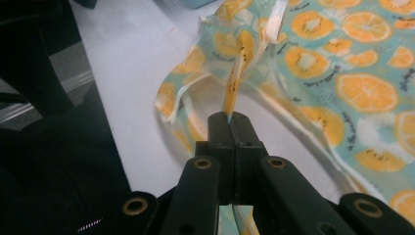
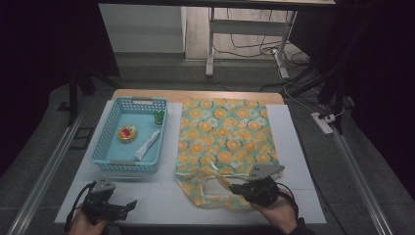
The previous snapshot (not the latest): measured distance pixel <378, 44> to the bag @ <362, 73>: 5.1 centimeters
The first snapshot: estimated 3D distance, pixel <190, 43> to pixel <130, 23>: 11.0 centimeters
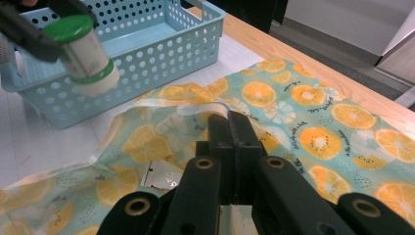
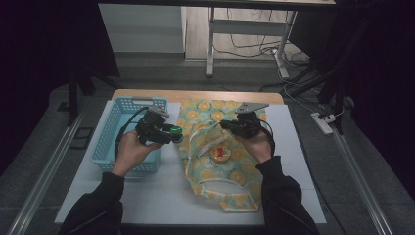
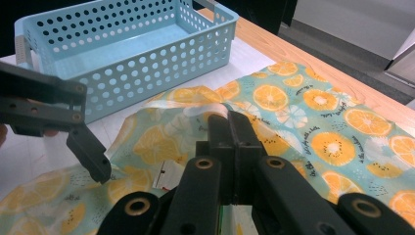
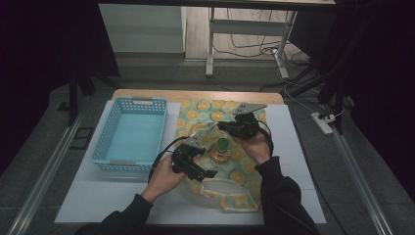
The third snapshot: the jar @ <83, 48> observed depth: 15.4 centimeters
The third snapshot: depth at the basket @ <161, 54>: 29.8 centimeters
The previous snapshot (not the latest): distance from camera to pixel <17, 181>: 24.5 centimeters
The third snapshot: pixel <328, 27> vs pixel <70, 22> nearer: pixel <70, 22>
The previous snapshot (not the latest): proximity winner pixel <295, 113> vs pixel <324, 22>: pixel <295, 113>
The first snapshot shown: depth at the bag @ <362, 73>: 20.9 centimeters
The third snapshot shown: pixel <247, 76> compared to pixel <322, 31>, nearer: pixel <247, 76>
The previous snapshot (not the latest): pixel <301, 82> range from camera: 32.9 centimeters
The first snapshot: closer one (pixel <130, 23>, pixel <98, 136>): pixel <98, 136>
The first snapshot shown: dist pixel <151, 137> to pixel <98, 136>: 10.5 centimeters
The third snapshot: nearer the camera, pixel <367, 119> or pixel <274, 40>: pixel <367, 119>
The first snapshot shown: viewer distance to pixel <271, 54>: 24.2 centimeters
